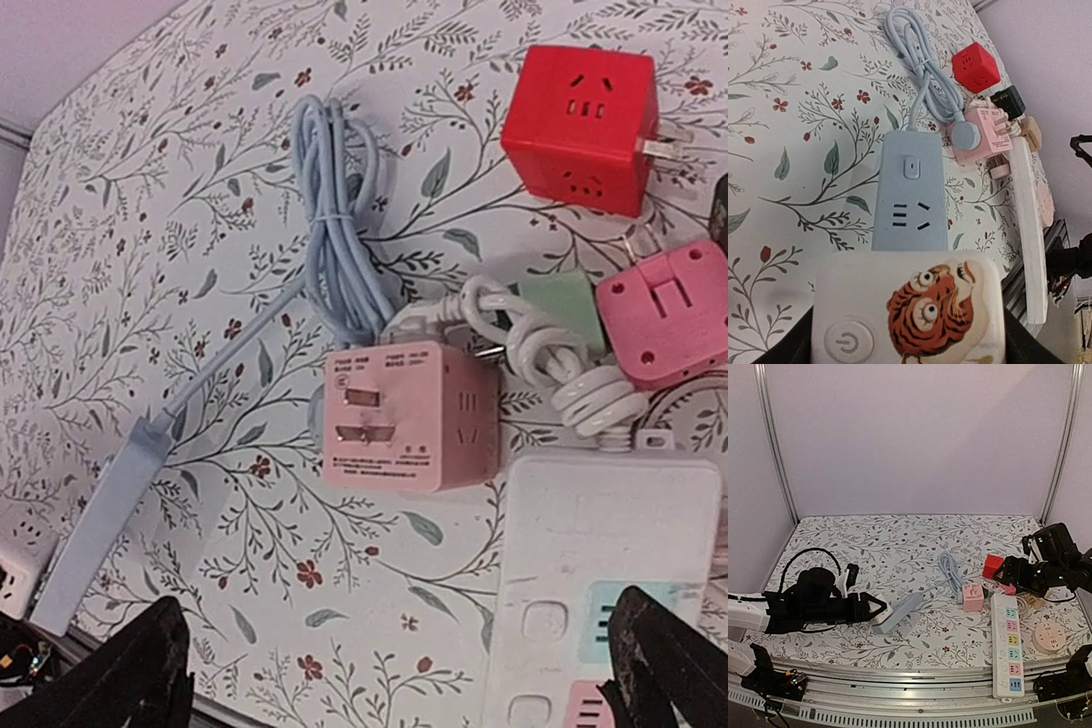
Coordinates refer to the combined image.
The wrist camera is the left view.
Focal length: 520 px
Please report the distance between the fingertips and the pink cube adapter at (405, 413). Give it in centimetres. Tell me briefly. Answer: Close to 11.7 centimetres.
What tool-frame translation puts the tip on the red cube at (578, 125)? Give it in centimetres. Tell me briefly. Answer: Estimate: 7.6 centimetres to the right, 9.6 centimetres up and 14.9 centimetres forward.
